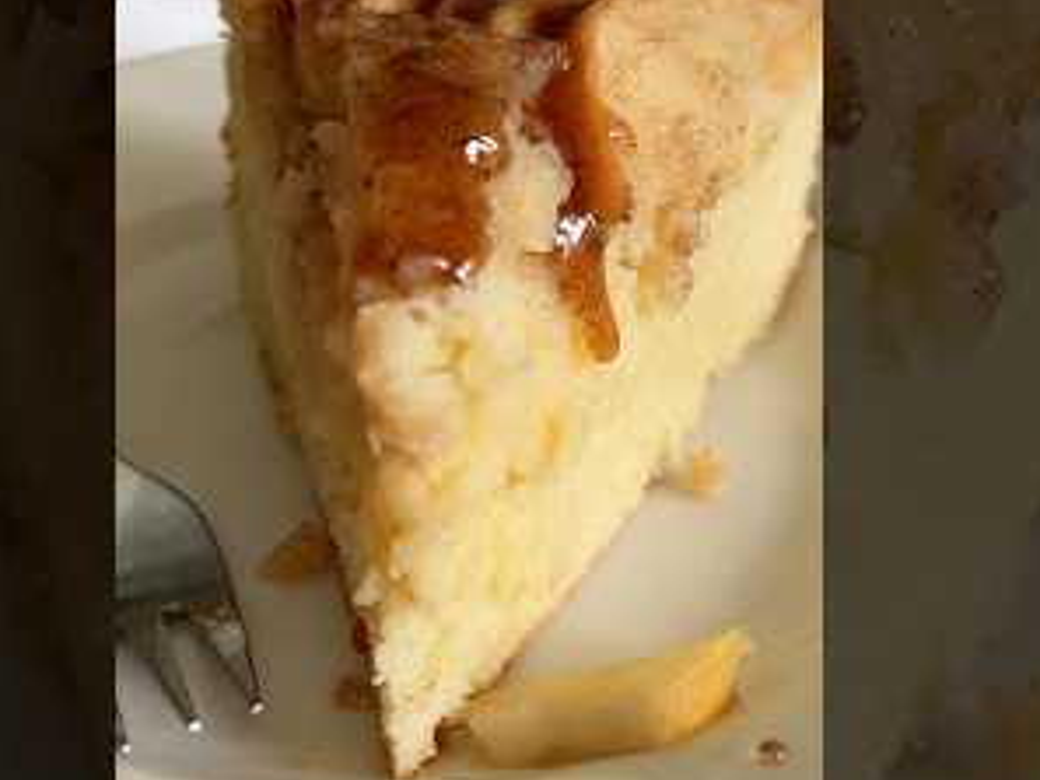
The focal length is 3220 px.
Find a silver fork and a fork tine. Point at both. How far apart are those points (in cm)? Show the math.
Silver fork: pixel (173, 592), depth ≈ 42.5 cm
Fork tine: pixel (166, 666), depth ≈ 41.2 cm
Gap in the image plane ≈ 0.8 cm
Depth gap = 42.5 − 41.2 = 1.3 cm
Distance = √(gap in the image plane² + depth gap²) = √(0.8² + 1.3²) = 1.5 cm
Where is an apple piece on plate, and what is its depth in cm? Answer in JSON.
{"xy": [611, 704], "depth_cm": 40.0}
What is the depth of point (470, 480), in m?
0.41
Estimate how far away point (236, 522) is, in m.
0.45
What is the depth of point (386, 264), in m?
0.40
